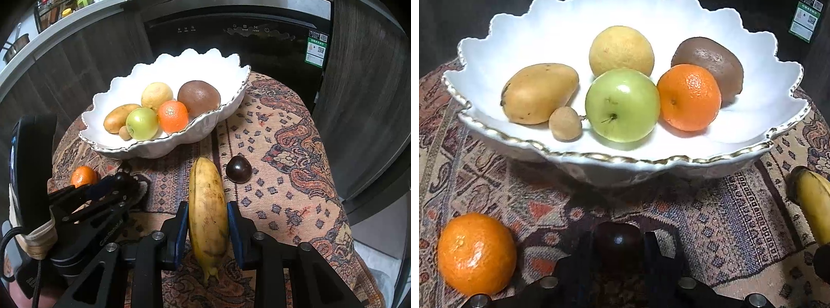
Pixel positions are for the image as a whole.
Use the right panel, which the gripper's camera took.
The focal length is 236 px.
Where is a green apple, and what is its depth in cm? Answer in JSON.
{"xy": [622, 105], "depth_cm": 13.1}
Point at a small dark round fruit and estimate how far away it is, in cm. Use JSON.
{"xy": [619, 239], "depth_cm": 10.7}
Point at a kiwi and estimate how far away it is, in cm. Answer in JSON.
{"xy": [712, 67], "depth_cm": 15.2}
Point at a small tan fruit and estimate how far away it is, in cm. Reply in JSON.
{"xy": [565, 123], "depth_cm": 14.9}
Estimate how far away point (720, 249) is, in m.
0.127
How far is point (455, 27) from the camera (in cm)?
30.9
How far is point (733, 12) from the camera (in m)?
0.189
